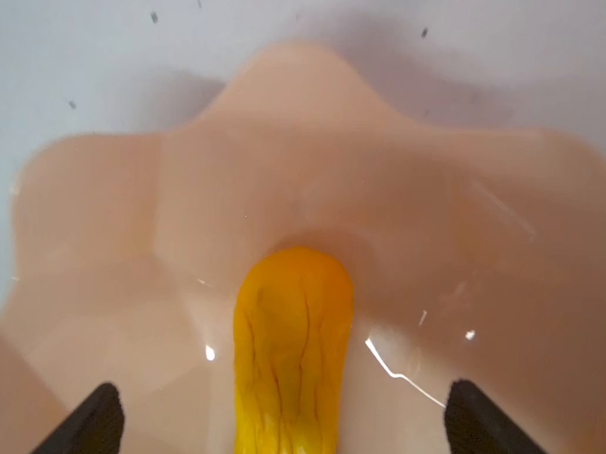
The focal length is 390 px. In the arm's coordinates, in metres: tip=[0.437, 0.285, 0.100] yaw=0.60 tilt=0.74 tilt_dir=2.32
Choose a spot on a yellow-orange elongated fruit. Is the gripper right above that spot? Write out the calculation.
Yellow-orange elongated fruit: at (293, 378)
Going straight down, the gripper lands at: (290, 372)
Offset right in the image ≈ 0.001 m
Offset up in the image ≈ -0.002 m
Image right, in the arm's axes = (cos(yaw), sin(yaw)) = (cos(0.60), sin(0.60)) = (0.825, 0.565)
Image up, in the arm's axes = (-sin(yaw), cos(yaw)) = (-0.565, 0.825)
Move = offset right · image right + offset up · image up = 0.001 · (0.825, 0.565) + (-0.002) · (-0.565, 0.825) = (0.002, -0.001) m
Target = tip + move = (0.437, 0.285) + (0.002, -0.001) = (0.439, 0.284) m
Distance to move = √(0.002² + (-0.001)²) = 0.002 m
Lined up (within 0.02 m)? 0.002 < 0.02, so yes
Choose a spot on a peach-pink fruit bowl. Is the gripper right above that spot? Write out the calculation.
Peach-pink fruit bowl: at (498, 220)
Going straight down, the gripper lands at: (290, 372)
Offset right in the image ≈ 0.073 m
Offset up in the image ≈ 0.046 m
Image right, in the arm's axes = (cos(yaw), sin(yaw)) = (cos(0.60), sin(0.60)) = (0.825, 0.565)
Image up, in the arm's axes = (-sin(yaw), cos(yaw)) = (-0.565, 0.825)
Move = offset right · image right + offset up · image up = 0.073 · (0.825, 0.565) + 0.046 · (-0.565, 0.825) = (0.034, 0.079) m
Target = tip + move = (0.437, 0.285) + (0.034, 0.079) = (0.471, 0.364) m
Distance to move = √(0.034² + 0.079²) = 0.086 m
Lined up (within 0.02 m)? 0.086 ≥ 0.02, so no
